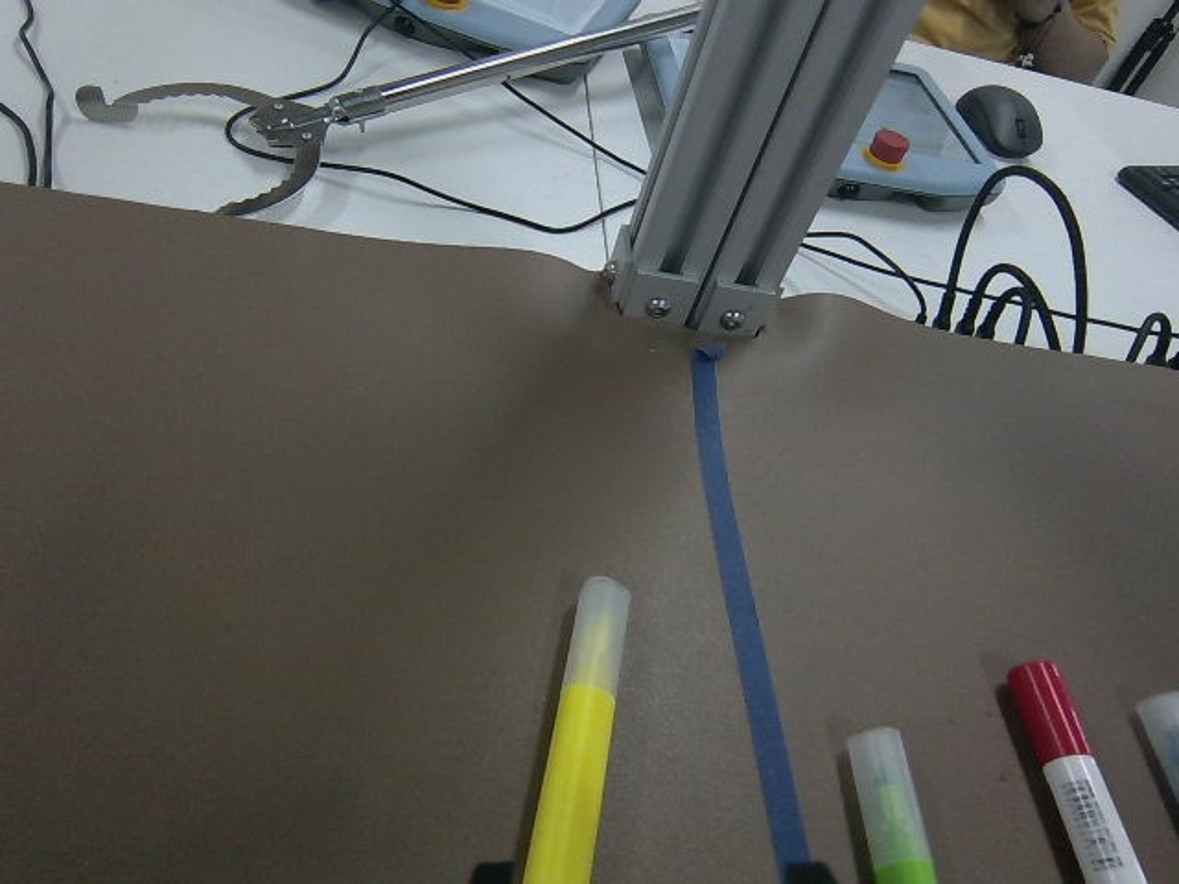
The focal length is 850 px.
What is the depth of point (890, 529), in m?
0.315
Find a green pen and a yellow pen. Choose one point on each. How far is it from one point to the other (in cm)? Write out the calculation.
Green pen: at (898, 846), depth ≈ 22.4 cm
Yellow pen: at (562, 829), depth ≈ 20.7 cm
Offset in the image plane ≈ 8.8 cm
Depth offset = 22.4 - 20.7 = 1.7 cm
Straight-line distance = √(offset in the image plane² + depth offset²) = √(8.8² + 1.7²) = 9.0 cm
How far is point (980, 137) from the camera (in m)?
0.860
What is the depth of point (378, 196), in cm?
55.5
